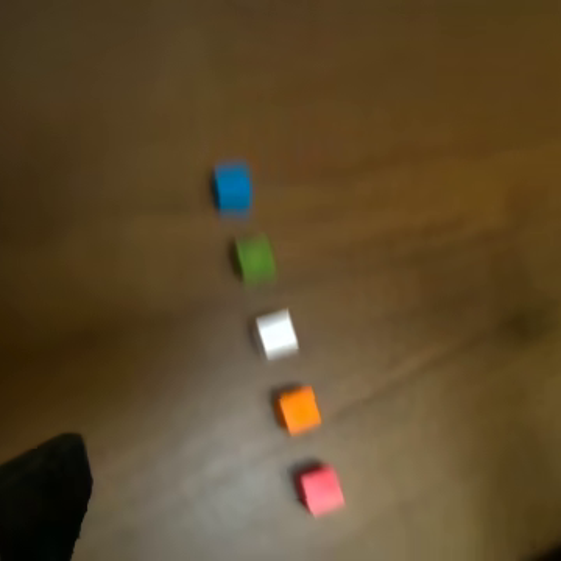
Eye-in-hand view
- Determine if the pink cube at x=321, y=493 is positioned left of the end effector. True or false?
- True.
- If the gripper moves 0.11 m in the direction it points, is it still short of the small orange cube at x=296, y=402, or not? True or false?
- True.
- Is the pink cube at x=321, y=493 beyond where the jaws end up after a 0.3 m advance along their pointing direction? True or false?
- False.
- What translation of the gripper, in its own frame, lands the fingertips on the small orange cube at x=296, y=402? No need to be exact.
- Left by 0.04 m, down by 0.18 m and forward by 0.23 m.
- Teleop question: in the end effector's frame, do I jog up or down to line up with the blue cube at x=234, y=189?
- Down.
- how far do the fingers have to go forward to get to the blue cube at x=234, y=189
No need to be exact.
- About 0.32 m.
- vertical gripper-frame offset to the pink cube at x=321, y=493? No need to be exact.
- Down by 0.23 m.
